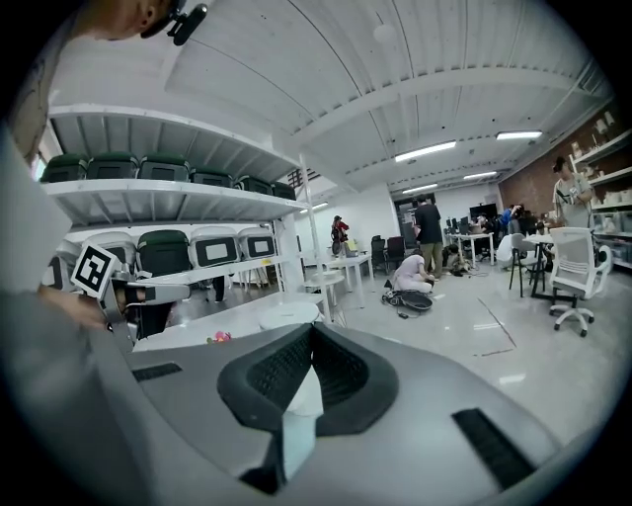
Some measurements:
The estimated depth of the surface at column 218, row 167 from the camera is 1.063 meters.
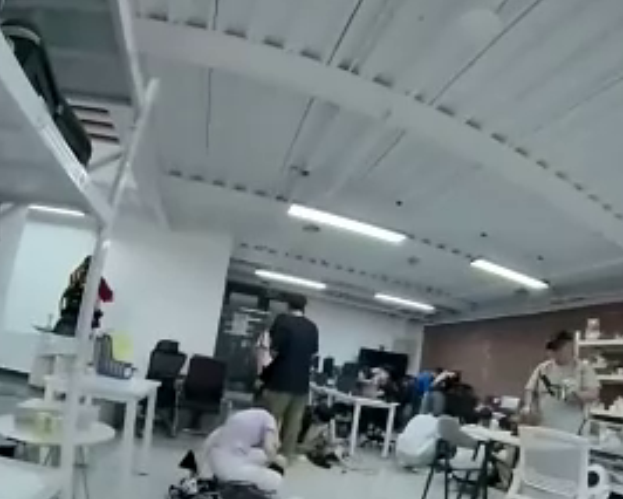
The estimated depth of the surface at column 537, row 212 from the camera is 3.218 meters.
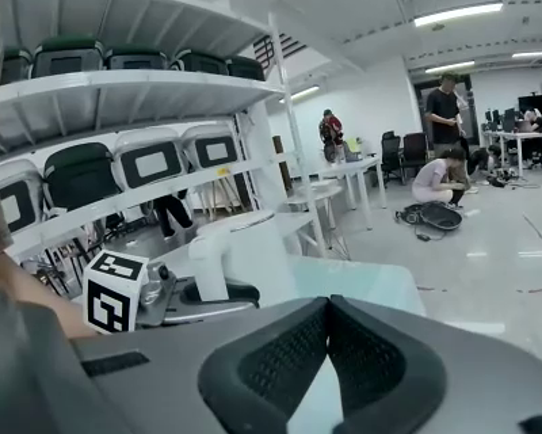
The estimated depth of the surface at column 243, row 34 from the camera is 1.087 meters.
